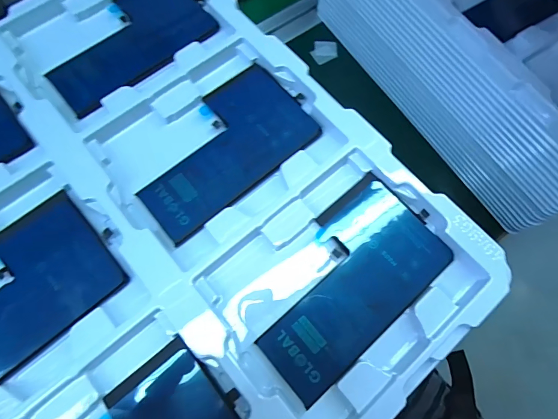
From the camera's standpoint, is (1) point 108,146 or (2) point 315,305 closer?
(2) point 315,305

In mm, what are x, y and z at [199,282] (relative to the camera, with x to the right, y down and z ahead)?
(-40, 37, 177)

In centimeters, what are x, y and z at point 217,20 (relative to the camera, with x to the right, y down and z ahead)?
(-4.1, -12.7, 23.6)

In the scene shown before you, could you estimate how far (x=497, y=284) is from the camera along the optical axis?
6.95 inches

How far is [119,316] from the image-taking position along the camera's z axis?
171 mm

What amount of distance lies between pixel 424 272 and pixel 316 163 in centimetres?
8.3

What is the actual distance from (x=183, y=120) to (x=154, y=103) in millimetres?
20

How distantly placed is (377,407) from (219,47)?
0.221 m

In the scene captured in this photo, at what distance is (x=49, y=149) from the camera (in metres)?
0.195

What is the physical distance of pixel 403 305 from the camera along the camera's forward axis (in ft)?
0.592

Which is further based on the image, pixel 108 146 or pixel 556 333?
pixel 556 333

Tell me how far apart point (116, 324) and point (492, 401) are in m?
1.087

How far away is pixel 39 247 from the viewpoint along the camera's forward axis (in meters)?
0.181

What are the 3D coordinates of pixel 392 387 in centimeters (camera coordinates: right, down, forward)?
(5.3, 8.3, 16.2)

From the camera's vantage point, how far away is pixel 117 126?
20.7cm

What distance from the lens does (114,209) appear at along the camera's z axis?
183 mm

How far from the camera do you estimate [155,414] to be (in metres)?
0.199

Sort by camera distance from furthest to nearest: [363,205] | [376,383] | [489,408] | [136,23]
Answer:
[489,408] > [136,23] > [363,205] > [376,383]

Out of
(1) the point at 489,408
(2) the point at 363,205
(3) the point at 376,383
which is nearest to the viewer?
(3) the point at 376,383

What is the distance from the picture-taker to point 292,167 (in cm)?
20.0

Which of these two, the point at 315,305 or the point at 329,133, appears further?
the point at 329,133

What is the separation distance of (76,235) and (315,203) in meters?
0.130

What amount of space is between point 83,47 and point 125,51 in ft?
0.092
